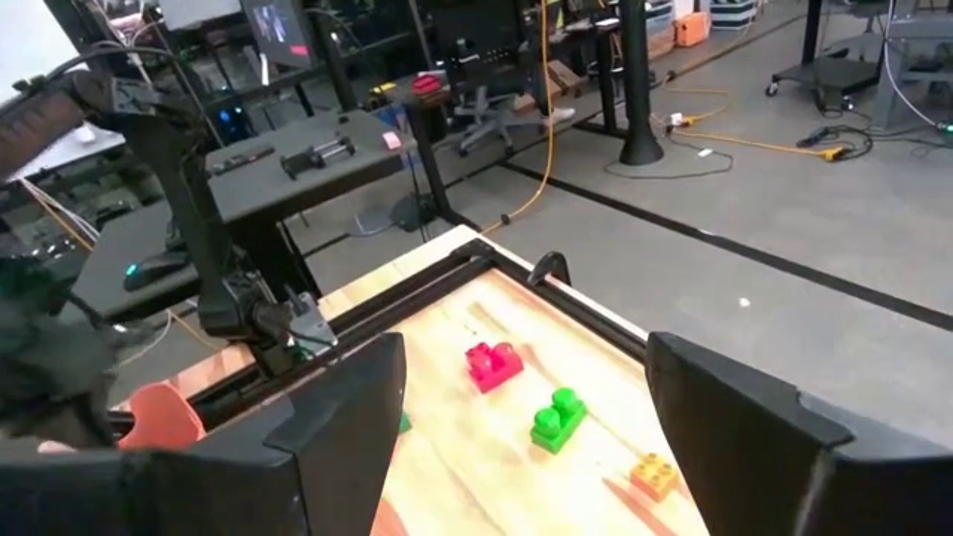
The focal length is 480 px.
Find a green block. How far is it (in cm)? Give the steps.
Pixel: (557, 419)
Edges: (537, 445), (575, 397)
Span in pixels = sqrt((575 - 537)^2 + (445 - 397)^2) = 61 px
Actual span: about 6.5 cm
Depth = focal length * actual span / span in pixels = 480 * 6.5 / 61 = 51.1 cm
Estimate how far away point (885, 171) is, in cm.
229.0
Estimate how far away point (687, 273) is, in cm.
202.1
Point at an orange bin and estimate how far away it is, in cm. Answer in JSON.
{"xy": [693, 24], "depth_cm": 450.0}
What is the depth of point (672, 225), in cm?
234.2
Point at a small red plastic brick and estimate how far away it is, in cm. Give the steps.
Pixel: (495, 364)
Edges: (471, 375), (513, 349)
Span in pixels = sqrt((513 - 471)^2 + (375 - 349)^2) = 49 px
Actual span: about 6.1 cm
Depth = focal length * actual span / span in pixels = 480 * 6.1 / 49 = 59.8 cm
